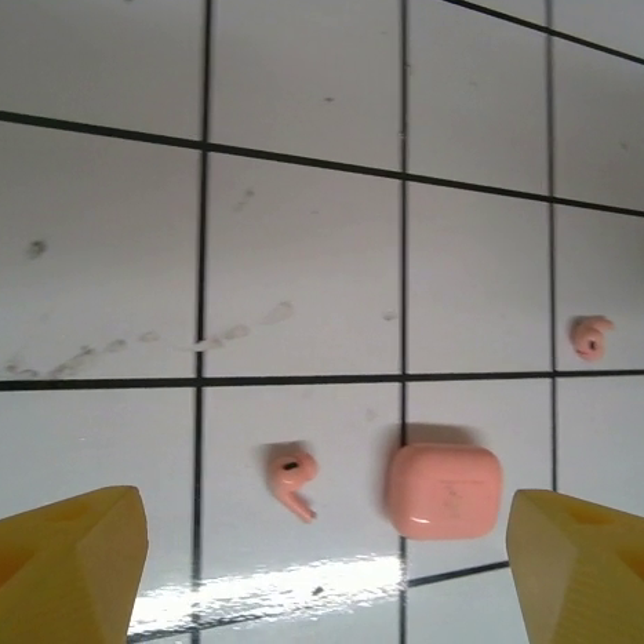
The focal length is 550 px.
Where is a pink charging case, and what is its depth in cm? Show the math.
Position in the image: (446, 486)
Edge pixels: (444, 444), (444, 538)
Span in the image = 538 − 444 = 94 px
True span ≈ 4.3 cm
Distance from the camera = focal length × true span / span in the image = 550 × 4.3 / 94 = 25.2 cm
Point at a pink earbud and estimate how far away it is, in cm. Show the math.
Position in the image: (295, 470)
Edge pixels: (293, 455), (293, 512)
Span in the image = 512 − 455 = 57 px
True span ≈ 2.6 cm
Distance from the camera = focal length × true span / span in the image = 550 × 2.6 / 57 = 25.1 cm
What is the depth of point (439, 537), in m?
0.252
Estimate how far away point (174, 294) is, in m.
0.225
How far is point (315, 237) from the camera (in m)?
0.251
